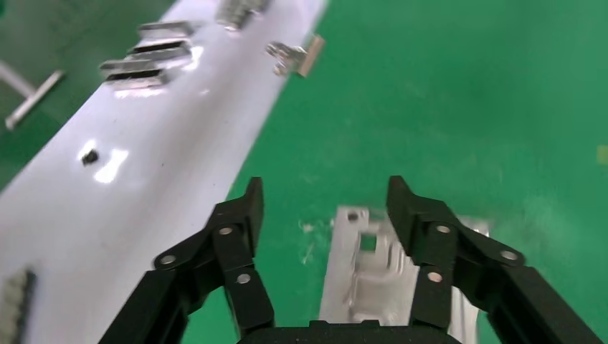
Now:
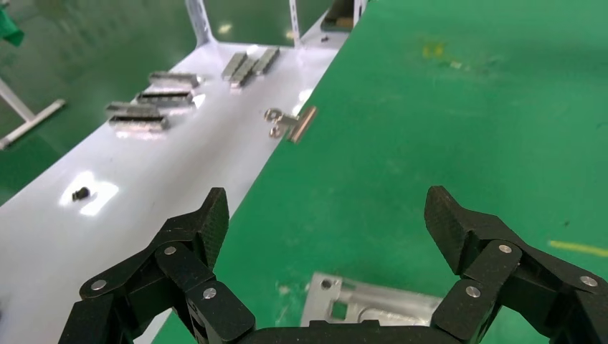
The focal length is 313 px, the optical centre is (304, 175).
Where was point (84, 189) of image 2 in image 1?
[93, 152]
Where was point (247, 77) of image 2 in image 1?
[243, 18]
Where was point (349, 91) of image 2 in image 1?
[357, 14]
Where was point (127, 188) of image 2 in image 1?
[136, 147]
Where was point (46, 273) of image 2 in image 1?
[72, 236]
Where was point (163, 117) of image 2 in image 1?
[161, 71]
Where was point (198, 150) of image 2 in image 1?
[202, 101]
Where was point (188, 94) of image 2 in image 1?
[183, 42]
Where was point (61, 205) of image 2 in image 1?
[73, 171]
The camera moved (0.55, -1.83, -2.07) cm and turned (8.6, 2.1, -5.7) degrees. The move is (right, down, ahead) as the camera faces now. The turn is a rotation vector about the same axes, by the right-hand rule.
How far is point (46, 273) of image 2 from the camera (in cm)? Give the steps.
Match in image 1: (72, 236)
Lens distortion: small
Corrected for the turn = (72, 236) rotated by (-8.6, -2.1, 5.7) degrees = (37, 263)
Parallax in y = 263 - 273 = -10 px
Pixels from centre = 263 - 175 = 88 px
Depth = (focal length · move down - pixels from centre · move ahead) / parallax = (313 · (-1.83) - 88 · (-2.07)) / (-10) = (-572.79 - (-182.16)) / (-10) = -390.63 / (-10) = 39.1 cm
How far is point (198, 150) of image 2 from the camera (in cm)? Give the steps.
Match in image 1: (202, 101)
Lens distortion: small
Corrected for the turn = (202, 101) rotated by (-8.6, -2.1, 5.7) degrees = (197, 138)
Parallax in y = 138 - 150 = -12 px
Pixels from centre = 138 - 175 = -37 px
Depth = (focal length · move down - pixels from centre · move ahead) / parallax = (313 · (-1.83) - (-37) · (-2.07)) / (-12) = (-572.79 - 76.59) / (-12) = -649.38 / (-12) = 54.1 cm
